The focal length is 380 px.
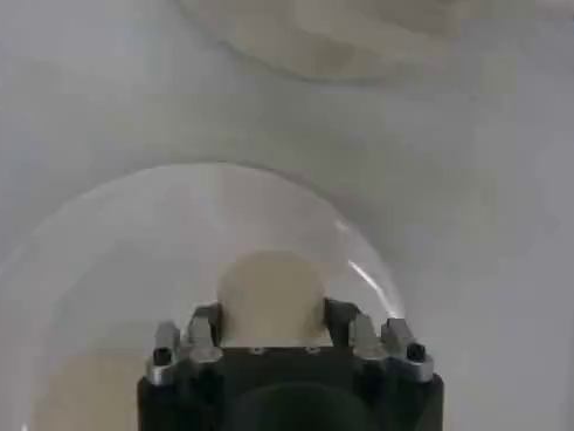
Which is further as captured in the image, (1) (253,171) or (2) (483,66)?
(2) (483,66)

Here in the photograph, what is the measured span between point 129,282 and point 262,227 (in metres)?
0.092

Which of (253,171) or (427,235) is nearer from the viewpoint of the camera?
(253,171)

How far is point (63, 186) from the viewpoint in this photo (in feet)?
0.752

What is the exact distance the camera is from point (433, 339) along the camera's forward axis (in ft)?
0.982

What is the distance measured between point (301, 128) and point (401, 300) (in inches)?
5.77

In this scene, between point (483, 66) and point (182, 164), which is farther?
point (483, 66)

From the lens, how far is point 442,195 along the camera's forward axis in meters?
0.313

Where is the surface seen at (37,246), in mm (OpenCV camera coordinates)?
(-150, 19, 216)

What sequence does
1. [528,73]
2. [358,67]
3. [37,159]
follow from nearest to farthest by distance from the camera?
[37,159] < [358,67] < [528,73]

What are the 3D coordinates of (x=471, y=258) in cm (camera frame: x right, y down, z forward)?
(14.9, 3.5, 31.9)

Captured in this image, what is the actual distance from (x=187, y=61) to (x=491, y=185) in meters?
0.261

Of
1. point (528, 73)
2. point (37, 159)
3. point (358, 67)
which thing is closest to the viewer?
point (37, 159)

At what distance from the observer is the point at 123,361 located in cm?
23.2

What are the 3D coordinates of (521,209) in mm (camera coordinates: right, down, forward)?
(199, -5, 338)

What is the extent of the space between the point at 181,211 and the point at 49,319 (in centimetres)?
10.3

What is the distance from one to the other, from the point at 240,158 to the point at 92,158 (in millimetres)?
96

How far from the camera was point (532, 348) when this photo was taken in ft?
1.098

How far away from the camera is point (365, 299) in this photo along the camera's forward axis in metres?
0.267

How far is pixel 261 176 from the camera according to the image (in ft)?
0.840

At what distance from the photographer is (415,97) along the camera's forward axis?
31.1 centimetres

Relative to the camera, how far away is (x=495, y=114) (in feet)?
1.097

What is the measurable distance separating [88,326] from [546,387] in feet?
1.214
